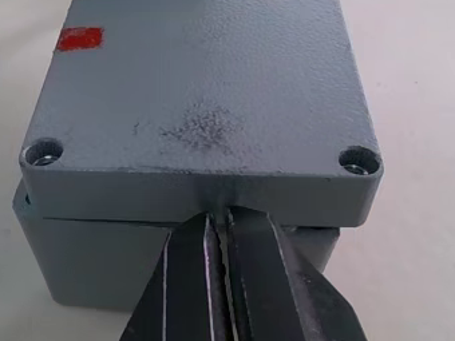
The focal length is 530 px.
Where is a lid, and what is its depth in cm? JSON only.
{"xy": [202, 90], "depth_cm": 10.9}
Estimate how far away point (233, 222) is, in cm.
9.6
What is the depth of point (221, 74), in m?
0.112
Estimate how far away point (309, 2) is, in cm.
13.1
